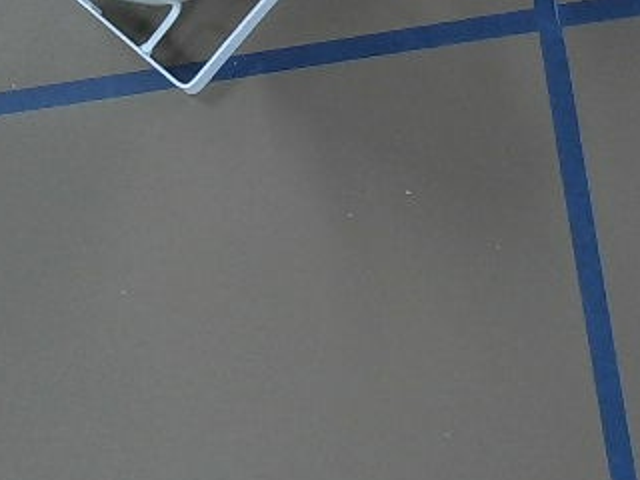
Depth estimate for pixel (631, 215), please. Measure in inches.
Approx. 15.0 inches

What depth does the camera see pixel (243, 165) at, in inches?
Approx. 15.4 inches

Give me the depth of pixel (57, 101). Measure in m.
Approx. 0.398 meters

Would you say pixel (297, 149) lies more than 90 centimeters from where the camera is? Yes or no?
No

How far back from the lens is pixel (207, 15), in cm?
Approx. 39.4 centimeters

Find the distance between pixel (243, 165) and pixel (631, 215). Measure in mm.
Approx. 160 millimeters

